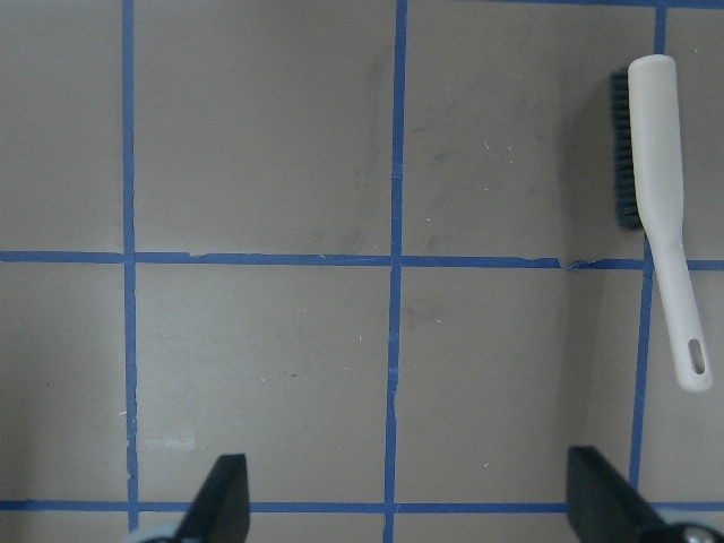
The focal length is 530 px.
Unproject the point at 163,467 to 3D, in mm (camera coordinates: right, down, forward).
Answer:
(-189, 183, 495)

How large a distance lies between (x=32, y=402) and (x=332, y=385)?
0.28 meters

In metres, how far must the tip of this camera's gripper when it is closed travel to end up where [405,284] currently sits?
0.33

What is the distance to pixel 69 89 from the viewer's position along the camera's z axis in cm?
46.1

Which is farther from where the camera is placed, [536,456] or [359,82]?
[536,456]

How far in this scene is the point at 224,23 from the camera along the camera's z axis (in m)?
0.46

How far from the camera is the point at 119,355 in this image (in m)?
0.48

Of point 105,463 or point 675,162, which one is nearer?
point 675,162

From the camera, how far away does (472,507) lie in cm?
50.4

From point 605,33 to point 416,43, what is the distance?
169mm

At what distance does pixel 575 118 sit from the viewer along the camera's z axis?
472mm

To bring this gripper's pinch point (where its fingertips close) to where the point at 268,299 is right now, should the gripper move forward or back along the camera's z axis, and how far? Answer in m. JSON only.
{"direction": "forward", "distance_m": 0.322}

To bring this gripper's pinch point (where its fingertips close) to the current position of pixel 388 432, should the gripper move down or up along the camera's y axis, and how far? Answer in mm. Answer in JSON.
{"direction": "down", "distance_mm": 93}

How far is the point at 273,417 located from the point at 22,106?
0.36 meters

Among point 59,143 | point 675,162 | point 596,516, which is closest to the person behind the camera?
point 596,516

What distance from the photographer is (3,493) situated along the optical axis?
494 millimetres

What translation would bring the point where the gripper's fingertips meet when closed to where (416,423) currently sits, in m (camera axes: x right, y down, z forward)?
(0.038, 0.084, 0.335)

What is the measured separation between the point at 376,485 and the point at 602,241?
1.024 feet

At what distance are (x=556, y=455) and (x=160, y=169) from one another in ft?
1.49

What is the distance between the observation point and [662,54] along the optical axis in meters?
0.42

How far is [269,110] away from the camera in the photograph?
0.47 meters

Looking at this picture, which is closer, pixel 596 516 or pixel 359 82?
pixel 596 516

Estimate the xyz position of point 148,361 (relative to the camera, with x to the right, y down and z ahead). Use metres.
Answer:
(-0.198, 0.081, 0.485)

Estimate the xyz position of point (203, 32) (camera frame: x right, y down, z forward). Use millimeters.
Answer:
(-140, -211, 459)

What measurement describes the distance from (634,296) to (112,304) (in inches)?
18.97

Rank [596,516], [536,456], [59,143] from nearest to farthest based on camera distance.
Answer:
[596,516]
[59,143]
[536,456]

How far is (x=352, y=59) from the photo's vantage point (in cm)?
46.4
